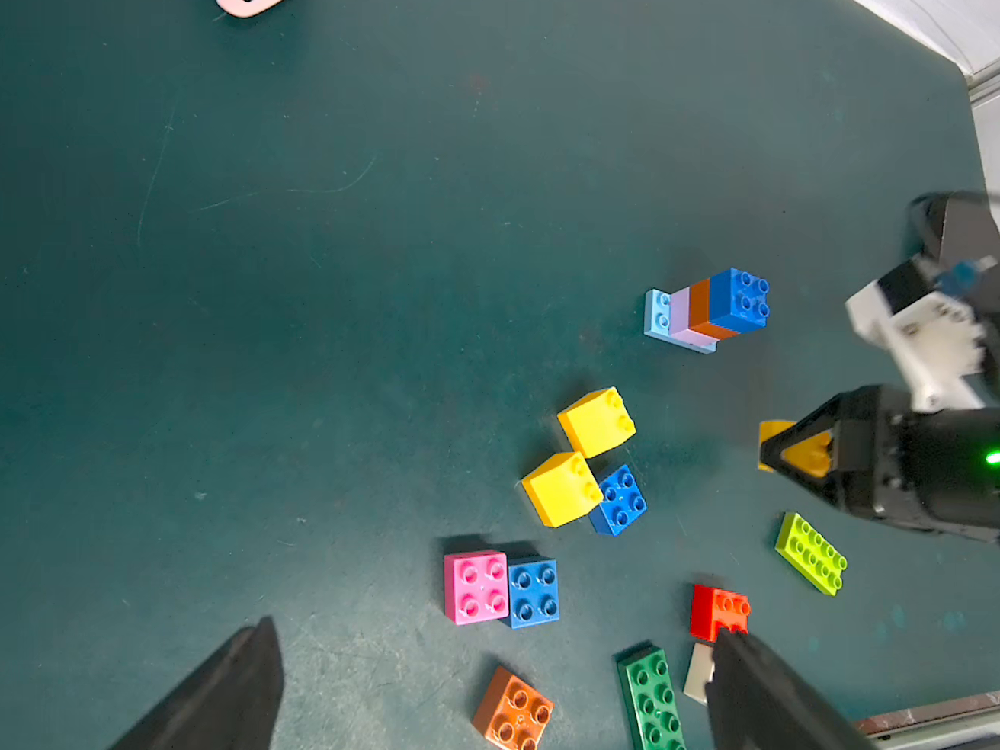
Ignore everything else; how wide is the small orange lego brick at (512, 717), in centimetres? 3.9 centimetres
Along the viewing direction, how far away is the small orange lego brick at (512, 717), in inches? 10.9 inches
